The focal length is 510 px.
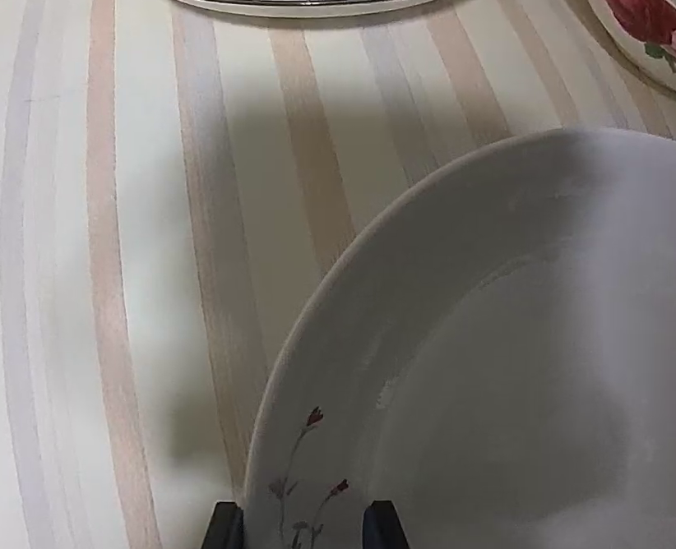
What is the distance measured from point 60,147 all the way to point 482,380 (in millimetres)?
182

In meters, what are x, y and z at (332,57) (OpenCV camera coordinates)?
(-0.001, -0.089, 0.191)

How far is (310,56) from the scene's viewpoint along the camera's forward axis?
19.1 centimetres

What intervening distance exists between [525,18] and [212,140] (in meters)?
0.149

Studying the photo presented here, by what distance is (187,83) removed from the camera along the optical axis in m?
0.189

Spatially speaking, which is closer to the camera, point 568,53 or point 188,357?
point 188,357

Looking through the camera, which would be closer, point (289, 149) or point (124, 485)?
point (124, 485)

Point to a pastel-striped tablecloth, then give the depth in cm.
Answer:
[34, 287], 16.5 cm

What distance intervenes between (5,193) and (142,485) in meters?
0.135

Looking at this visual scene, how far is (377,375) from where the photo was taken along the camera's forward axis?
0.132m

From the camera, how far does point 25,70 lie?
0.647 ft

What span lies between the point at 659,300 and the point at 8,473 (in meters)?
0.233

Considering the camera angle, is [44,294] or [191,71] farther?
[191,71]

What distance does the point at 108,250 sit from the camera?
168mm

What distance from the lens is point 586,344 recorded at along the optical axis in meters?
0.146

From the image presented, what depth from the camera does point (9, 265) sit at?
0.551ft

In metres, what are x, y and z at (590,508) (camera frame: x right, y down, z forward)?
(0.085, 0.071, 0.137)

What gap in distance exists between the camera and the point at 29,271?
16.7 centimetres
